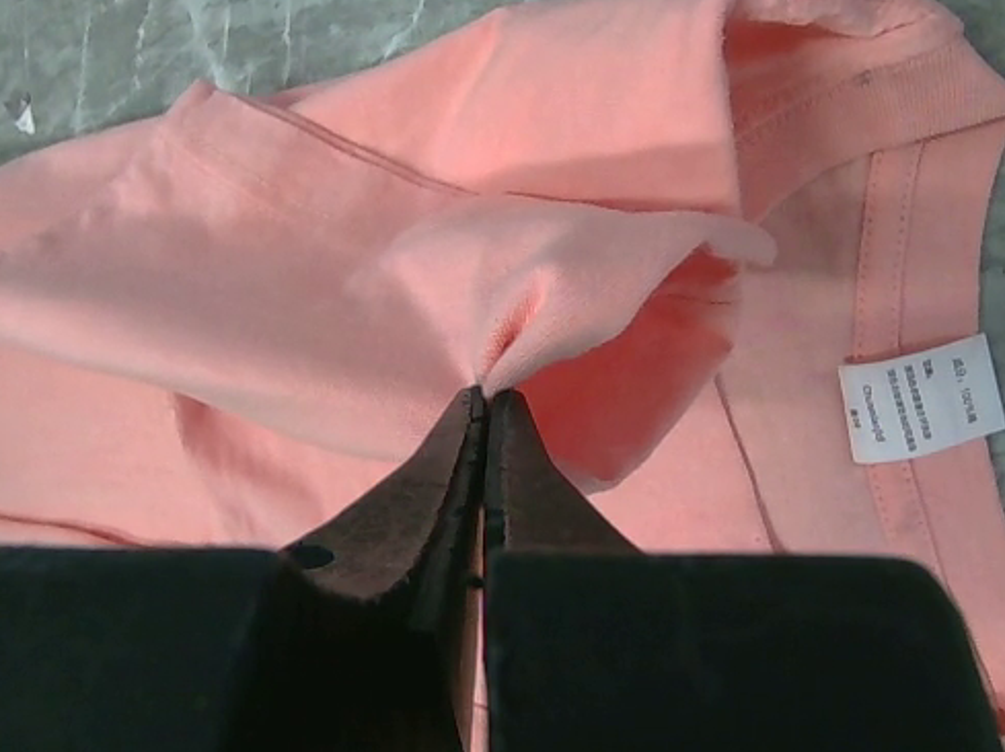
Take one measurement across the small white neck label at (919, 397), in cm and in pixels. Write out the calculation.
Real size ≈ 2.5 cm
Edge pixels: (910, 354), (932, 452)
Size in pixels = √((932 - 910)² + (452 - 354)²) = 100 px
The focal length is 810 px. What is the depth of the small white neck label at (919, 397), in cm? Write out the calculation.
Distance from the camera = focal length · real size / size in pixels = 810 · 2.5 / 100 = 20.2 cm
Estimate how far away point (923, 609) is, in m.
0.032
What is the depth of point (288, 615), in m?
0.037
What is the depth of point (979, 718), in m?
0.030
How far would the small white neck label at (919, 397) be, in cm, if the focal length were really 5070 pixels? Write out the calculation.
Distance from the camera = focal length · real size / size in pixels = 5070 · 2.5 / 100 = 126.8 cm
